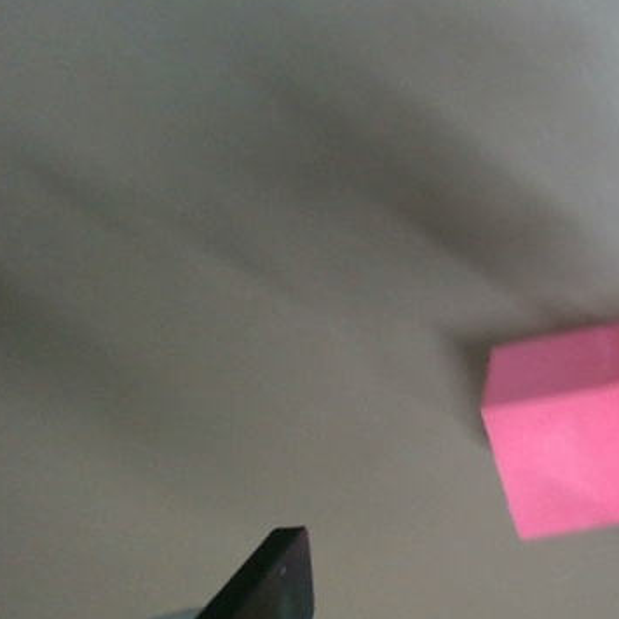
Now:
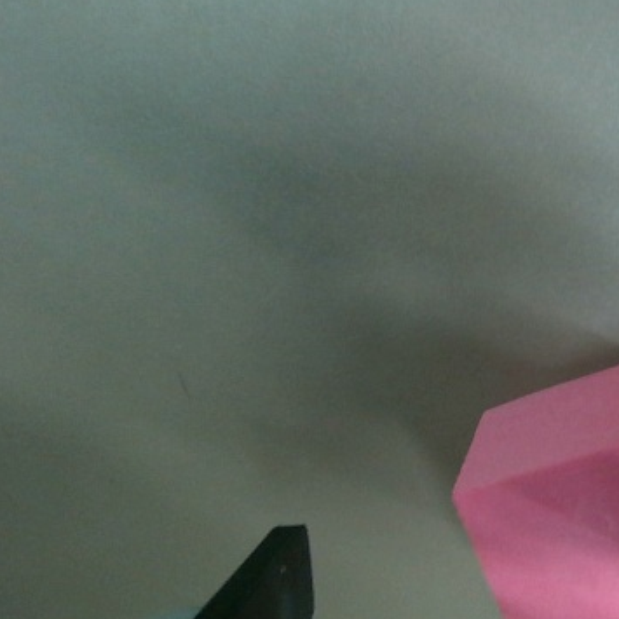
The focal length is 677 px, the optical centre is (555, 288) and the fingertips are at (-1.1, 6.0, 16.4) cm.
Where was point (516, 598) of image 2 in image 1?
[514, 478]
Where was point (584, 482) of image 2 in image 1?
[565, 411]
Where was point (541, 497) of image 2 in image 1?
[536, 418]
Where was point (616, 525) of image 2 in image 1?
[581, 440]
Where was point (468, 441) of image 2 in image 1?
[485, 370]
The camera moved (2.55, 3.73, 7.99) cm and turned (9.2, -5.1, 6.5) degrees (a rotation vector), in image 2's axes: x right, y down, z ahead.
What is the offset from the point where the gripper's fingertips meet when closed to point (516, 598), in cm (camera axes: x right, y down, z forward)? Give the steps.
Match in image 1: (514, 478)
Lens distortion: small
Corrected for the turn = (514, 478) rotated by (-9.2, 5.1, -6.5) degrees = (603, 602)
Shift in x = 603 − 516 = 87 px
Pixels from centre = 603 − 555 = 48 px
Depth = (focal length × move right − pixels from centre × move ahead) ÷ shift = (677 × 2.55 − 48 × 7.99) ÷ 87 = (1726.35 − 383.52) ÷ 87 = 1342.83 ÷ 87 = 15.4 cm
Right of the camera = (x − centre x) × depth ÷ focal length = (516 − 555) × 15.4 ÷ 677 = -0.9 cm
Down from the camera = (y − centre y) × depth ÷ focal length = (598 − 288) × 15.4 ÷ 677 = 7.1 cm
From the fingertips = (right, down, depth) − fingertips = (-0.9, 7.1, 15.4) − (-1.1, 6.0, 16.4) = (0.2, 1.1, -1.0) cm
Would closing now pinch that exact spot? maybe
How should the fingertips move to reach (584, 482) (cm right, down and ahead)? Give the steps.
Match in image 1: (565, 411)
Lens distortion: small
Corrected for the turn = (565, 411) rotated by (-9.2, 5.1, -6.5) degrees = (648, 523)
Shift in x = 648 − 584 = 64 px
Pixels from centre = 648 − 555 = 93 px
Depth = (focal length × move right − pixels from centre × move ahead) ÷ shift = (677 × 2.55 − 93 × 7.99) ÷ 64 = (1726.35 − 743.07) ÷ 64 = 983.28 ÷ 64 = 15.4 cm
Right of the camera = (x − centre x) × depth ÷ focal length = (584 − 555) × 15.4 ÷ 677 = 0.7 cm
Down from the camera = (y − centre y) × depth ÷ focal length = (482 − 288) × 15.4 ÷ 677 = 4.4 cm
From the fingertips = (right, down, depth) − fingertips = (0.7, 4.4, 15.4) − (-1.1, 6.0, 16.4) = (1.8, -1.6, -1.0) cm
Would closing now pinch that exact spot? maybe
